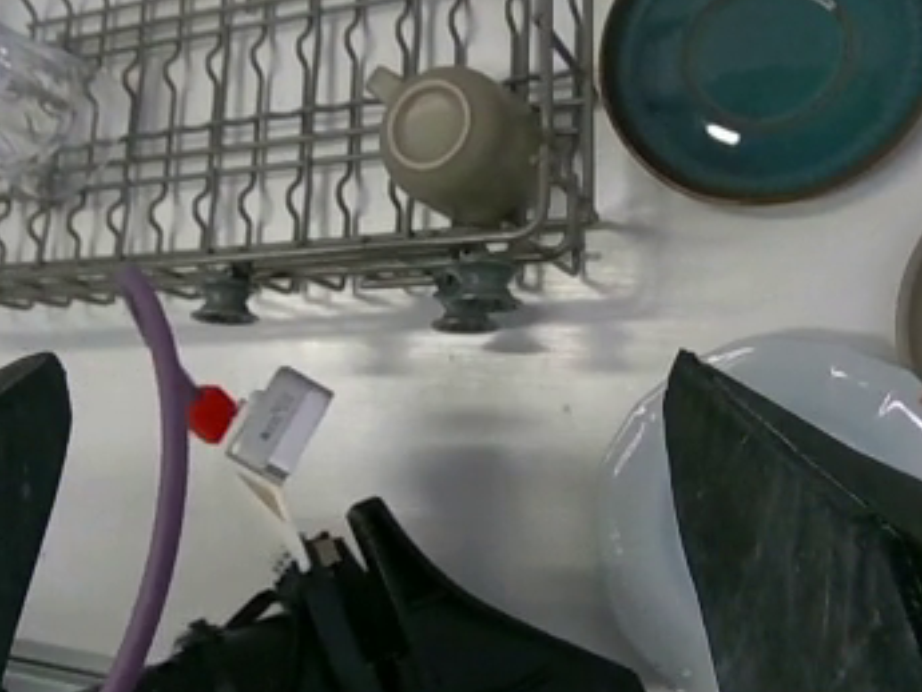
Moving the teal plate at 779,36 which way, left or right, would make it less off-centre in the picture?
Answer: left
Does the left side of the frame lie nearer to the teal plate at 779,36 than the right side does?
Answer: no
